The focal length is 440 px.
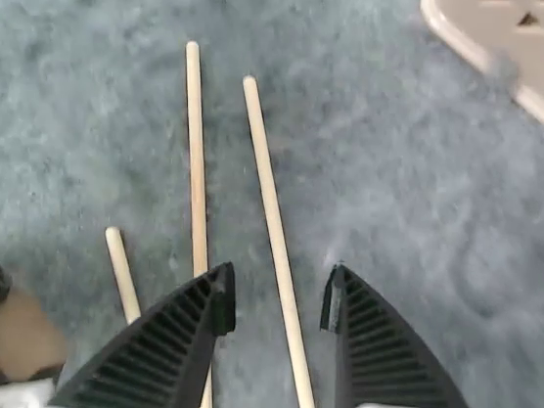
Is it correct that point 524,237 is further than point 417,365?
Yes

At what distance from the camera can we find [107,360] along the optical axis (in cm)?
8.8

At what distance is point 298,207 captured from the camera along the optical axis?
0.187 m

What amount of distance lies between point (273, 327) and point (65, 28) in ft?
0.551

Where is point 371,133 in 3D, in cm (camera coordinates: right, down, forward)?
(4.2, -3.0, 19.0)

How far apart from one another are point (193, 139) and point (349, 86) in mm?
72

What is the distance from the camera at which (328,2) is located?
0.658 feet

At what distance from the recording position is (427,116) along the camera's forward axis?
0.189 meters

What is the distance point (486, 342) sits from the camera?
17.5 centimetres

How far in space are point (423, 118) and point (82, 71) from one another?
0.154 m

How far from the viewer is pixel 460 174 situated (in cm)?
18.5

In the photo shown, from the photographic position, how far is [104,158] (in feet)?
0.643

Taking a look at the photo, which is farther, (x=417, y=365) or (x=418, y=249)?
(x=418, y=249)

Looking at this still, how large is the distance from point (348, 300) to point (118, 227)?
0.380ft

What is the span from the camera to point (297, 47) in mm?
198

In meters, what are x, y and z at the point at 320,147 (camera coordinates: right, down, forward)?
(0.021, -0.024, 0.190)

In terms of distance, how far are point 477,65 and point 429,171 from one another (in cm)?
5.0

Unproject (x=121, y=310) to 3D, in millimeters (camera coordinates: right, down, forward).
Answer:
(-63, 45, 185)

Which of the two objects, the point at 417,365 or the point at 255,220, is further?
the point at 255,220

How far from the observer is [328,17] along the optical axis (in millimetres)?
199

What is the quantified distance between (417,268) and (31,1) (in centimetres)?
21.6
